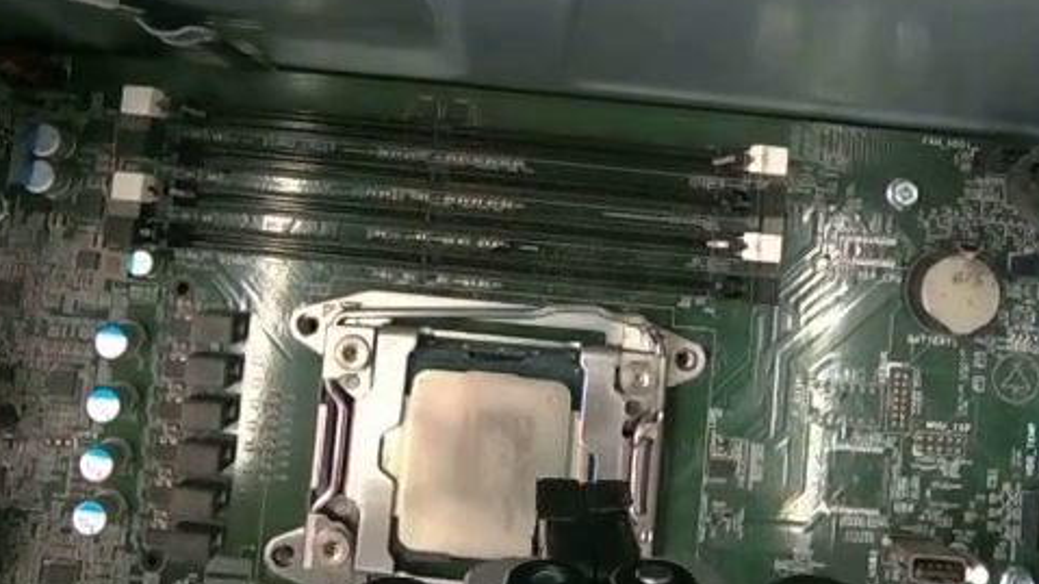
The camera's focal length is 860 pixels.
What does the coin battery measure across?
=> 2.3 centimetres
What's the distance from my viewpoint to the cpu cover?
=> 20.6 centimetres
